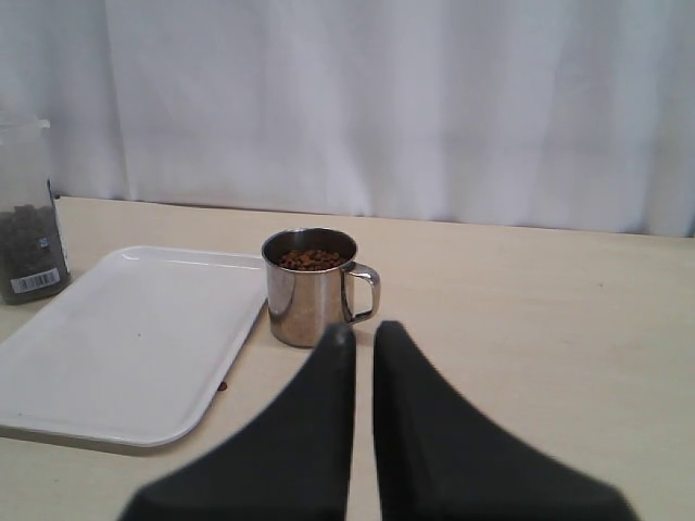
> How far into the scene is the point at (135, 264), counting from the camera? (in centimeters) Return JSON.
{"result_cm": 60.4}
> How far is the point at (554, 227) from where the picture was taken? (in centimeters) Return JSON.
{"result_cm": 70.2}
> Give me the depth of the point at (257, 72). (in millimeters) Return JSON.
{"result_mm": 664}
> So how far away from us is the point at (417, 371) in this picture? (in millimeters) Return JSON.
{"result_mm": 92}
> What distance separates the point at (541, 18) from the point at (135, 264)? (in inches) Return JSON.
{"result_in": 20.6}
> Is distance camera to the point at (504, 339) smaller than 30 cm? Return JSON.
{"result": false}
